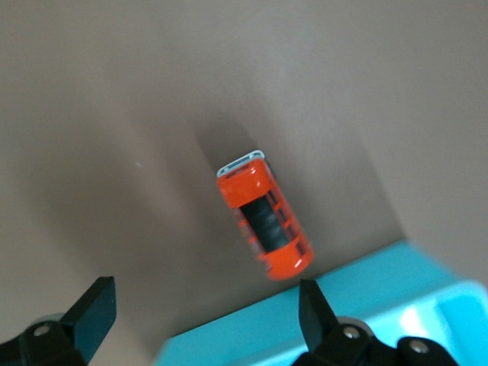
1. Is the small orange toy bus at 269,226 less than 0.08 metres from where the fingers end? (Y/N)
N
